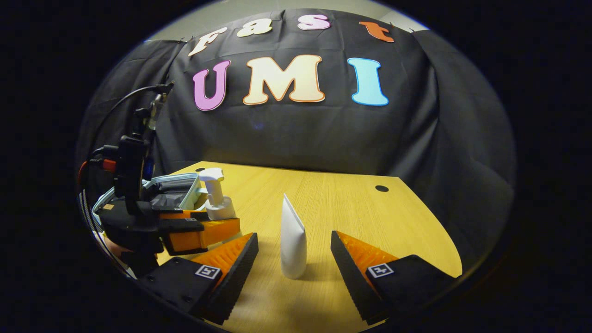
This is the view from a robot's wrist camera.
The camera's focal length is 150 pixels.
far object the spot at (302,148) vs the spot at (212,210) = The spot at (302,148).
measured distance the spot at (308,257) to the spot at (254,197) = 30.3 cm.
sensor-to-spot at (286,70) distance = 56.2 cm.
depth reading for the spot at (355,89) = 54.1 cm.
the spot at (254,197) depth from viewpoint = 49.3 cm.
the spot at (308,257) depth = 26.5 cm.
